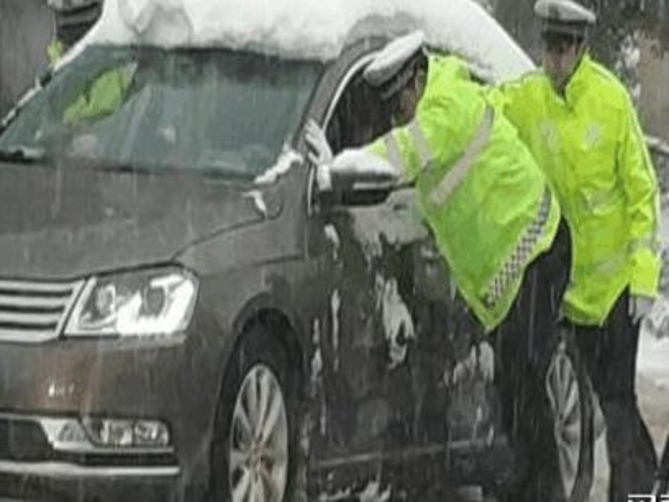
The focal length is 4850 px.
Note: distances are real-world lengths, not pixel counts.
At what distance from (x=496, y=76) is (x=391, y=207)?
4.86 feet

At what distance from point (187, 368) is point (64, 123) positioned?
2379 mm

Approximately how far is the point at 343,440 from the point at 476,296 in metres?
0.68

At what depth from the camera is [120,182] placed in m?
16.2

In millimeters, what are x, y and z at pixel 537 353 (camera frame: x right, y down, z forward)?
(709, 359, 16993)

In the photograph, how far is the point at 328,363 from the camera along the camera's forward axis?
16.2 metres

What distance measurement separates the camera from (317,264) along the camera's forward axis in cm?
1603

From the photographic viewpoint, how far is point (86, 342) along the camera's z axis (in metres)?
14.8

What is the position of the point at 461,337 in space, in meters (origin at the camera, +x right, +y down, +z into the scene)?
(0.45, 0.31, 17.28)

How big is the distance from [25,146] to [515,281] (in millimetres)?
1774

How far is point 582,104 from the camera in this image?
17.3 meters

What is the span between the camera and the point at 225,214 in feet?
51.2

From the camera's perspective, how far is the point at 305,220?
629 inches

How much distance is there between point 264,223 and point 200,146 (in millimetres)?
968

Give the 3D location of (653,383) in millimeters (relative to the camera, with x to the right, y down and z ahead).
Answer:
(1200, 497, 18252)

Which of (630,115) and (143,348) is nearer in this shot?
(143,348)

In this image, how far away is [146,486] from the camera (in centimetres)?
1500

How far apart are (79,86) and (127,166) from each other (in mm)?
692

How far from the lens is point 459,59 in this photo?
17.9 m

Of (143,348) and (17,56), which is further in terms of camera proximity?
(17,56)
